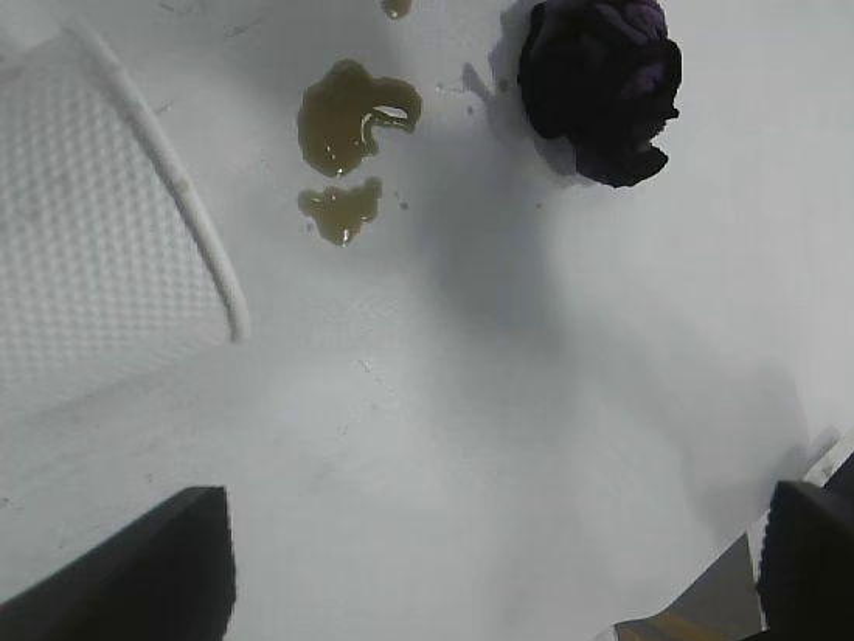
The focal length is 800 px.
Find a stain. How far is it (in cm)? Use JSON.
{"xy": [353, 101], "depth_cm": 28.2}
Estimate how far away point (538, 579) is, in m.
0.40
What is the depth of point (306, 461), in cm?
30.0
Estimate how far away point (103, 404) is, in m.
0.26
